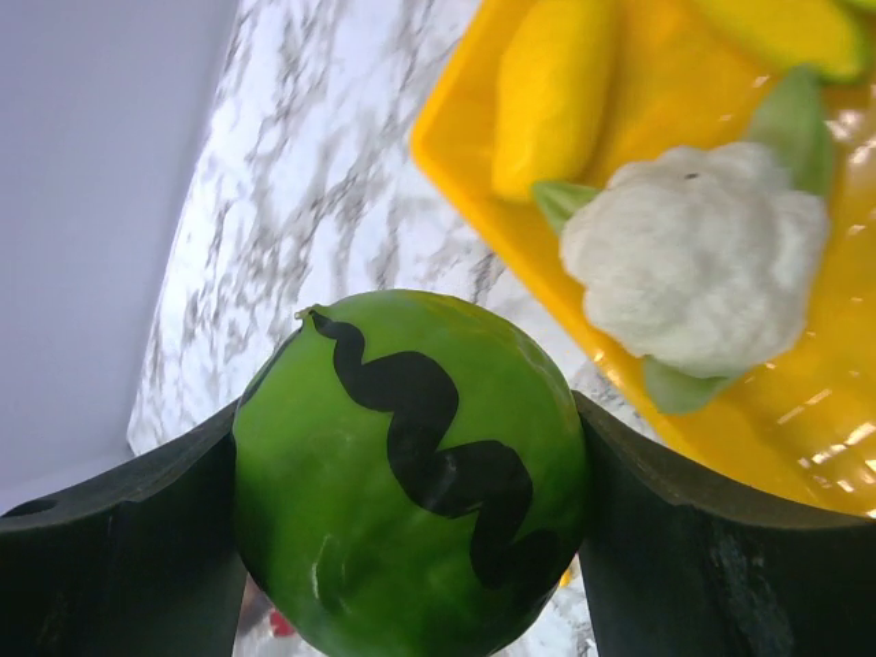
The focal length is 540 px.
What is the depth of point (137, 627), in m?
0.075
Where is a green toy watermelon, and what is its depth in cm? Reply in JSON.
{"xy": [412, 503], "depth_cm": 8.6}
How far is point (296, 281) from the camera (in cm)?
54.8
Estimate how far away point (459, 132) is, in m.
0.336
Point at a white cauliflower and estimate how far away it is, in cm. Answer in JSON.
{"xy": [698, 249], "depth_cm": 22.6}
